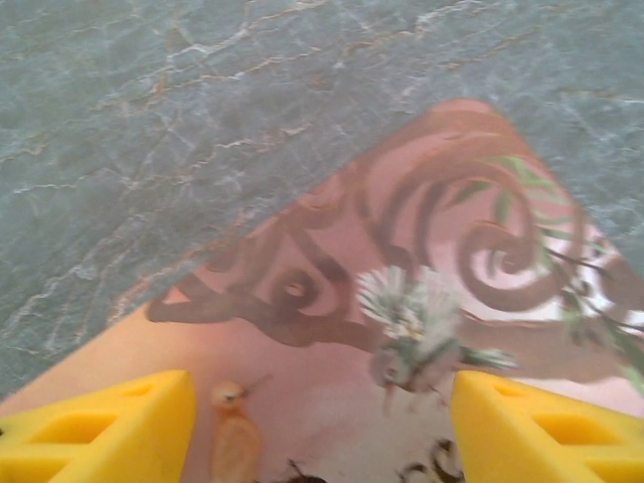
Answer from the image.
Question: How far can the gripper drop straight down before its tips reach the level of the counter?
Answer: 9.1 cm

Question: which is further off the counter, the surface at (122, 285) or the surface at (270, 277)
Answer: The surface at (270, 277)

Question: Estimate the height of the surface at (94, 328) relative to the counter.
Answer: 0.0 cm

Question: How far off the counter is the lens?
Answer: 18.9 cm

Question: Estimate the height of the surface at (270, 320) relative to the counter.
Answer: 8.4 cm

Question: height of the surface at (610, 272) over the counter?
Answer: 8.5 cm

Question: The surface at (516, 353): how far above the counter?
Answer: 8.5 cm

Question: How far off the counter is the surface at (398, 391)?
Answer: 8.4 cm

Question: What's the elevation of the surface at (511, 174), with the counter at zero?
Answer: 8.5 cm

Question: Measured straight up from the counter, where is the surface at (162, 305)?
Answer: 8.4 cm

